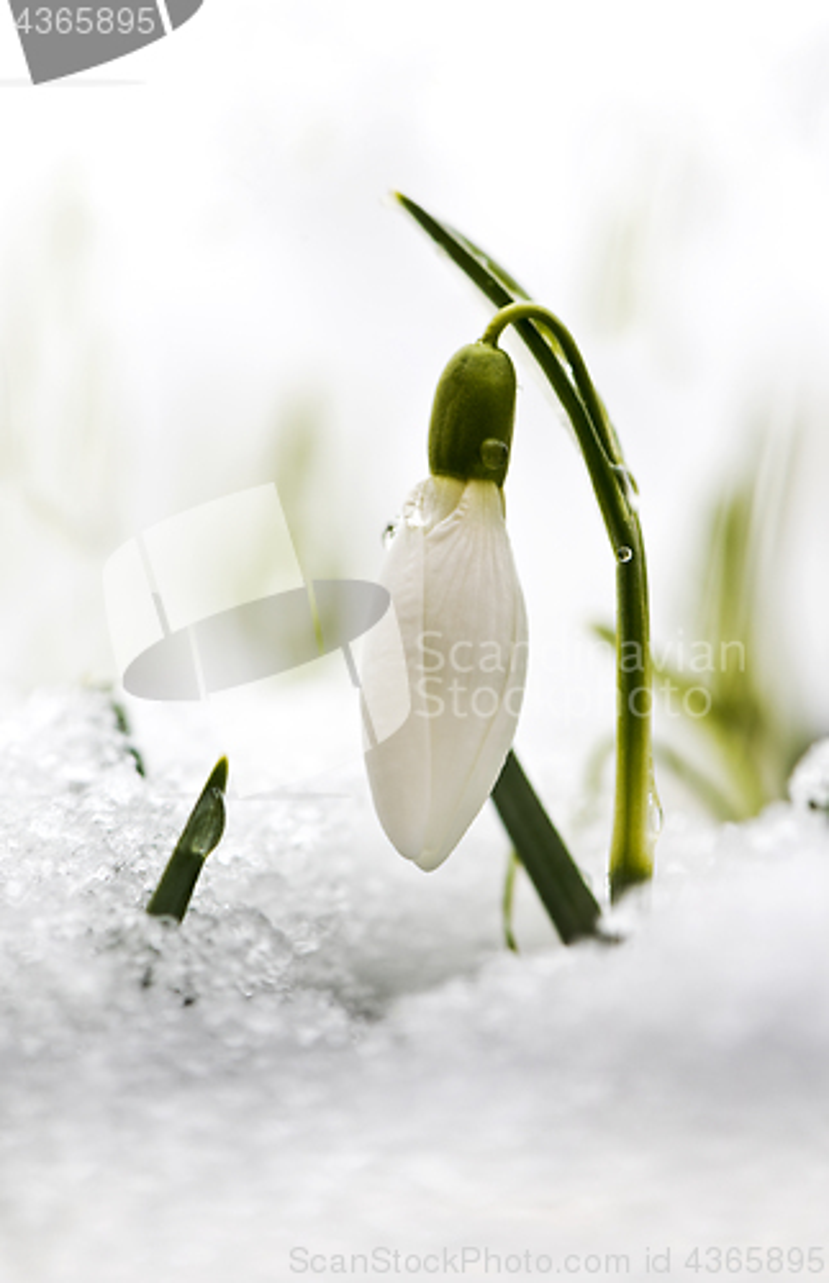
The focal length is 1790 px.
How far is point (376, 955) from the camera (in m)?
0.11
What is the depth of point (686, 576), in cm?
13.4
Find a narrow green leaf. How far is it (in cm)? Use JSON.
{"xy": [193, 848], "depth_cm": 9.6}
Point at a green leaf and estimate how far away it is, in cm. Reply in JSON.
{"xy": [545, 855], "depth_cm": 10.4}
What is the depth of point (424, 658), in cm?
9.0
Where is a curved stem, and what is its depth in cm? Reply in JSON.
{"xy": [630, 601], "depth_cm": 9.6}
